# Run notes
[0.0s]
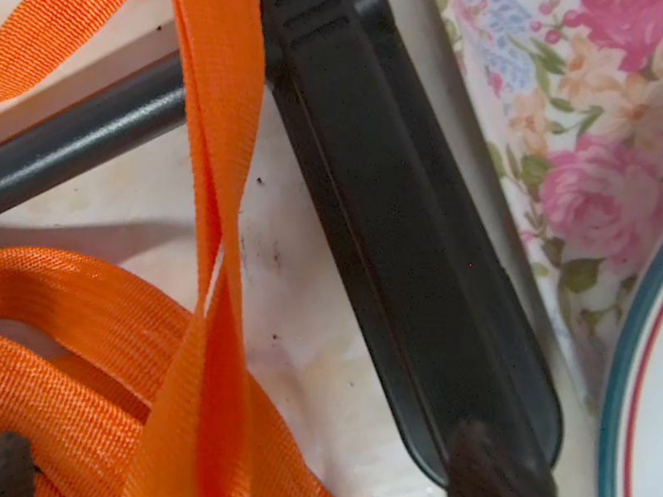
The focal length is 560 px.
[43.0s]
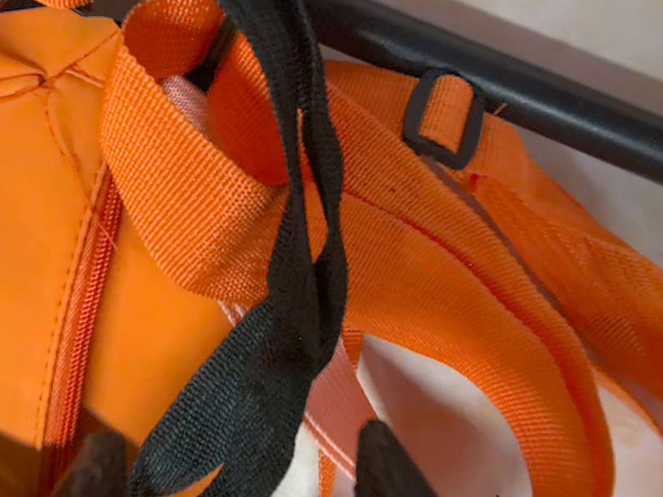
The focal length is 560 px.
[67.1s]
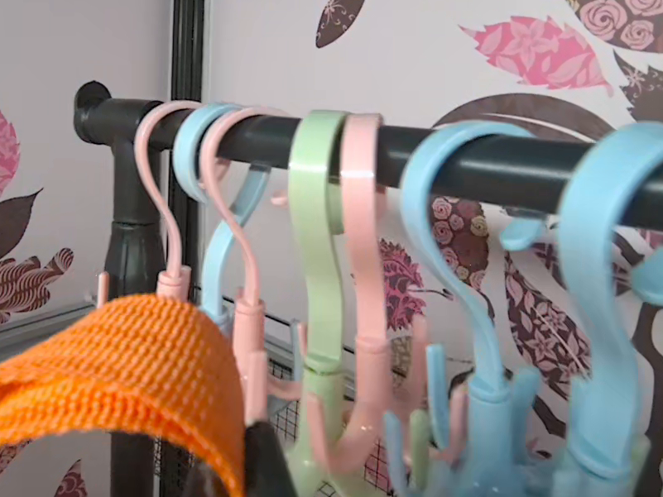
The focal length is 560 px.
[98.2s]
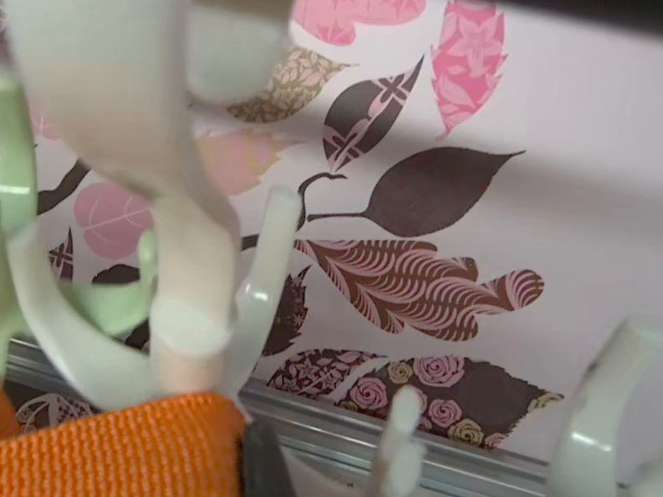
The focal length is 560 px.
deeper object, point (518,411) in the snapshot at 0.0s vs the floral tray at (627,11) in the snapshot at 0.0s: The floral tray at (627,11) in the snapshot at 0.0s
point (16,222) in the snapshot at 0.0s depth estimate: 7.4 inches
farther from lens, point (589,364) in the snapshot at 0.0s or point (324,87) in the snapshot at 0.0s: Point (589,364) in the snapshot at 0.0s
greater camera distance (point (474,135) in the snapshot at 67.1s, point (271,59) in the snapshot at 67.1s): Point (271,59) in the snapshot at 67.1s
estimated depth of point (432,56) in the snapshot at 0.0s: 6.6 inches
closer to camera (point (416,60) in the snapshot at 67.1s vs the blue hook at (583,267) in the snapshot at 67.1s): The blue hook at (583,267) in the snapshot at 67.1s
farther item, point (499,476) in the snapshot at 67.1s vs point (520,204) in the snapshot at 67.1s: Point (499,476) in the snapshot at 67.1s
